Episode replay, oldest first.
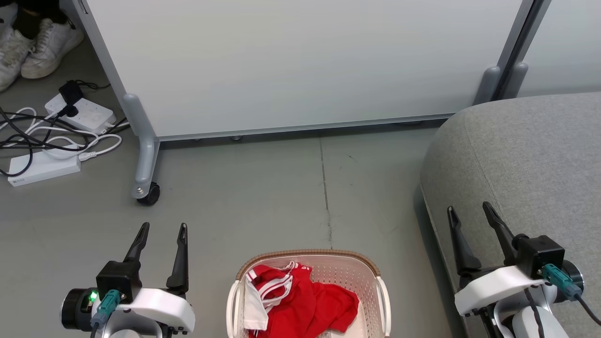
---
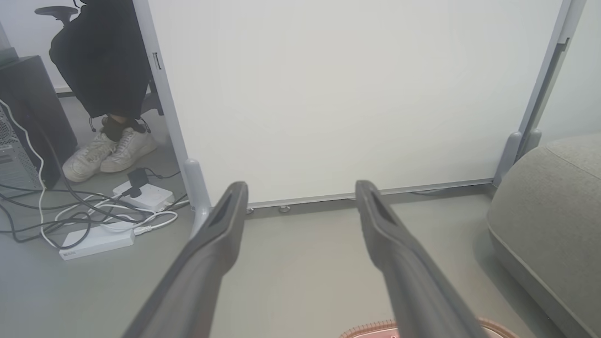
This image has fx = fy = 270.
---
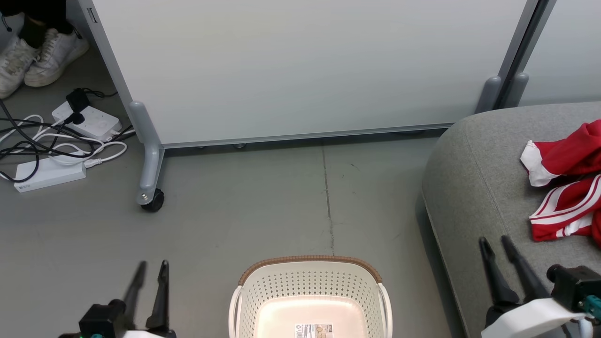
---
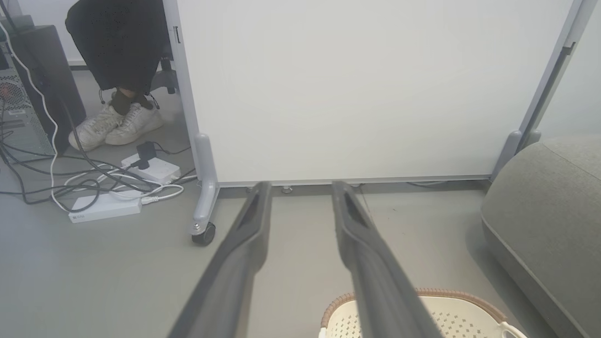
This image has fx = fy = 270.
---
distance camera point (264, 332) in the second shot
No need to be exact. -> 56 cm
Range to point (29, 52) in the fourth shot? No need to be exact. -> 98 cm
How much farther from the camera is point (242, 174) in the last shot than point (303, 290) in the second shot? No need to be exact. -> 18 cm
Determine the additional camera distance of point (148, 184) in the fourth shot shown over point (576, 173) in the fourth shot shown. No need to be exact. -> 49 cm
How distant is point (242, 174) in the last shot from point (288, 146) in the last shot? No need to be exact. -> 17 cm
